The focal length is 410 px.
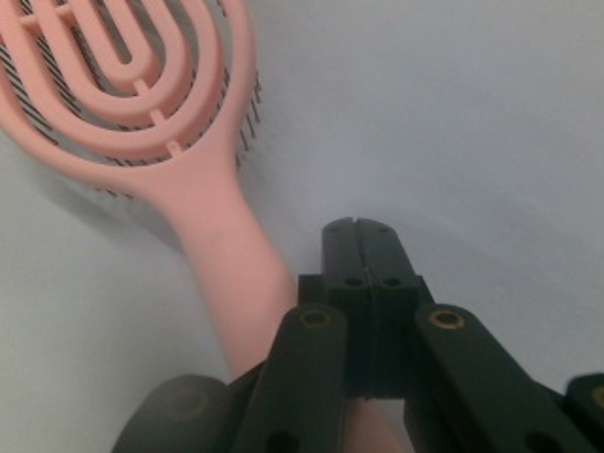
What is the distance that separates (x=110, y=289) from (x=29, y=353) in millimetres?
31

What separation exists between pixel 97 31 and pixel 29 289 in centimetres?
8.8

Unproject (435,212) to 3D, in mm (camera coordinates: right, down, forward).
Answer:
(43, -5, 130)

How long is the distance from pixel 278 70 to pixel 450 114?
63mm

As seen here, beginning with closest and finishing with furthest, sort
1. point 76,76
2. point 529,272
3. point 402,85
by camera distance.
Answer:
1. point 76,76
2. point 529,272
3. point 402,85

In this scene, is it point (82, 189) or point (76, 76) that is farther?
point (82, 189)

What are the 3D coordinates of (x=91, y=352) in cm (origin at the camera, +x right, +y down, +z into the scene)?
(-6.6, 4.0, 13.1)

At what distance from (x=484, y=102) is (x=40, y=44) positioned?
5.18 inches

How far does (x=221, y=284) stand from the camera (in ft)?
0.290

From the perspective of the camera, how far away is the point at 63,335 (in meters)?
0.133

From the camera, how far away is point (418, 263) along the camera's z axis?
0.126 metres

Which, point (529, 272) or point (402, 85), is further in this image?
point (402, 85)

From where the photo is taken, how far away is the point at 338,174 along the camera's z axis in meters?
0.135

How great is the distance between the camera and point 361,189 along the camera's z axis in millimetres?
134

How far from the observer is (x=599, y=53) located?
0.144m

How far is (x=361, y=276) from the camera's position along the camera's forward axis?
8.3 cm

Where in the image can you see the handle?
[233,274]

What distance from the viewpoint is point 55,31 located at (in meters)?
0.093
